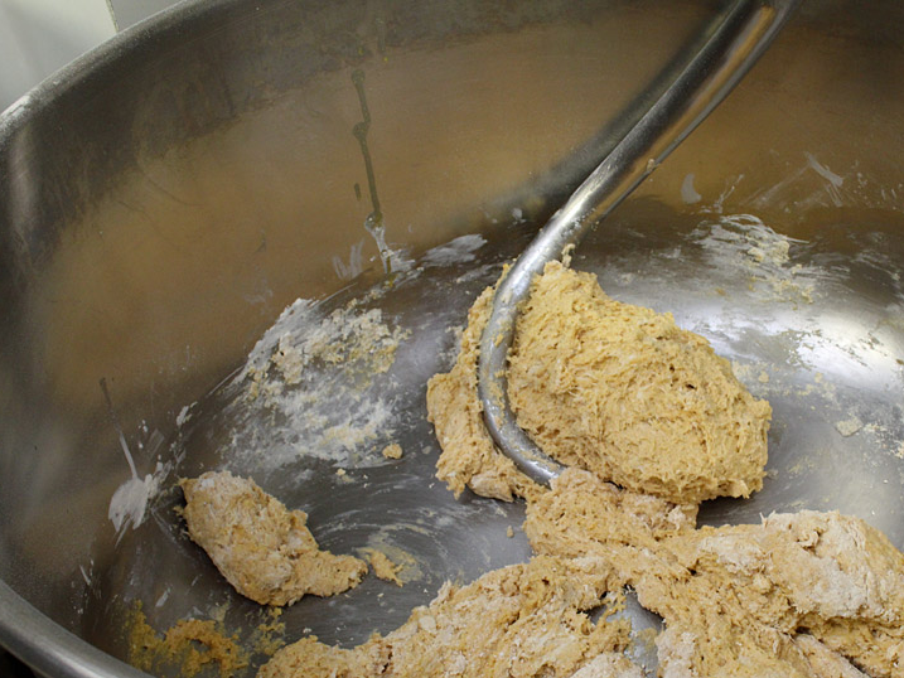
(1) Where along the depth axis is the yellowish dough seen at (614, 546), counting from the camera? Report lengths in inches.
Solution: 38.0 inches.
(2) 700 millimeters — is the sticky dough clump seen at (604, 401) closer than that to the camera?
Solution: No.
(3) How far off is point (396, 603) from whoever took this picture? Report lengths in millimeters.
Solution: 971 millimeters.
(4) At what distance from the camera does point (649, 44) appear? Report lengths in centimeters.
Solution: 105.8 centimeters.
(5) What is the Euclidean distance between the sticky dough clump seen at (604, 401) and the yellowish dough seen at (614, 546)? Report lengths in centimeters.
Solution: 9.8 centimeters.
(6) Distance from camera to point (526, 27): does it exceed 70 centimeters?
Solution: Yes.
